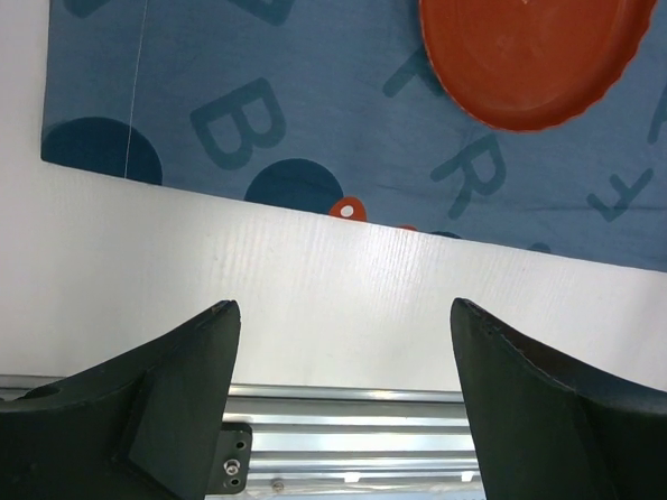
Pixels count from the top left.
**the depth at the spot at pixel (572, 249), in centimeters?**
37.3cm

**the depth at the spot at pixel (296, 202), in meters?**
0.312m

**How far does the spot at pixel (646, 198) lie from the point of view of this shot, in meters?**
0.369m

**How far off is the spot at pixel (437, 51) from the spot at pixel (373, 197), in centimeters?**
10.7cm

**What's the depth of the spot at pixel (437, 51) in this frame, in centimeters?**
28.8cm

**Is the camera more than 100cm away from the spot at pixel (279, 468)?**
no

